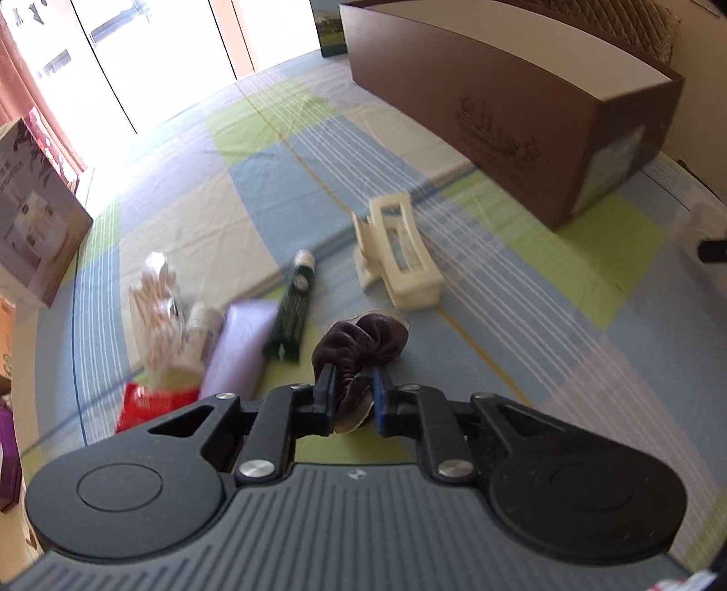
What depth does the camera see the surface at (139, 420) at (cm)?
approx. 17.2 cm
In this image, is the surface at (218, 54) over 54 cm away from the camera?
yes
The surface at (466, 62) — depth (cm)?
approx. 20.9 cm
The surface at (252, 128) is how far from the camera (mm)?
approx. 376 mm
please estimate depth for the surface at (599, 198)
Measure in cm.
approx. 23.5 cm
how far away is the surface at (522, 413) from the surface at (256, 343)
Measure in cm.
approx. 16.5 cm
